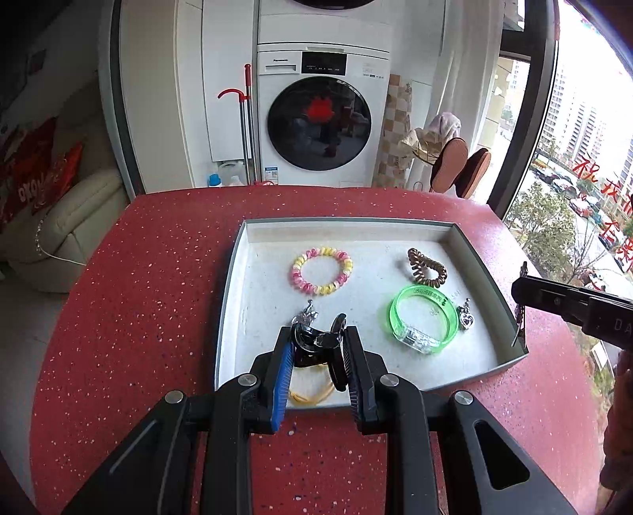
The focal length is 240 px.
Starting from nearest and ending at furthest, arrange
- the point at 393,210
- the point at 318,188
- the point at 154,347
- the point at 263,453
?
1. the point at 263,453
2. the point at 154,347
3. the point at 393,210
4. the point at 318,188

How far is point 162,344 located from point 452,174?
0.973m

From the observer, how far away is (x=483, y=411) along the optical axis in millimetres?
56

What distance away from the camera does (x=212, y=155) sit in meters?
1.086

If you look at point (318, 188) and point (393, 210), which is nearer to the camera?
point (393, 210)

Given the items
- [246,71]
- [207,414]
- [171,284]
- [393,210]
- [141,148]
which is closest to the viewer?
[207,414]

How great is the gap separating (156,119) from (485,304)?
1.107 metres

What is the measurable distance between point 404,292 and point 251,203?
0.882 feet

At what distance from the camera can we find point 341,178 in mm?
1231

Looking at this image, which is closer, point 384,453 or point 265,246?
point 384,453

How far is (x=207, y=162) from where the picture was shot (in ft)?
3.453

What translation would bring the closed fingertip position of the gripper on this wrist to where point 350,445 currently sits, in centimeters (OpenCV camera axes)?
(2.5, 10.2, 2.5)

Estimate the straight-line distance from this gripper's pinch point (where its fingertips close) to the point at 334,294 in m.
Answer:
0.122

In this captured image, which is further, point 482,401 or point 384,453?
point 482,401

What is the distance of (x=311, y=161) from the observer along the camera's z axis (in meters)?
1.144

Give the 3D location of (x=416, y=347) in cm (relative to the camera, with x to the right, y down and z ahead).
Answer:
(9.2, 7.2, 21.1)

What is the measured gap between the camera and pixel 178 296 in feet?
0.794

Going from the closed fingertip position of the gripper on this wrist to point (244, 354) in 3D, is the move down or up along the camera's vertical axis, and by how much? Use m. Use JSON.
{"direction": "down", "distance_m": 0.040}

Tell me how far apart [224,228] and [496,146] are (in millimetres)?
4401

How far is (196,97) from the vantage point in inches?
29.99

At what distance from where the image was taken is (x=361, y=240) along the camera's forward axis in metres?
0.313

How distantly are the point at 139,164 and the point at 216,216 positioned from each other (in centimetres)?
83.9

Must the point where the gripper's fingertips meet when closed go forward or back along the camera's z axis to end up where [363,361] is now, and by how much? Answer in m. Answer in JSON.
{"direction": "back", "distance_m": 0.038}

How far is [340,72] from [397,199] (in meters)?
0.854

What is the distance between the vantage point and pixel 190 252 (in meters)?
0.290

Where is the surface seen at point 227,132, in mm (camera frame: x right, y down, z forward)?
(-453, -684, 1011)

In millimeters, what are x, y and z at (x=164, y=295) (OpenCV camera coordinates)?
(-179, 28, 241)
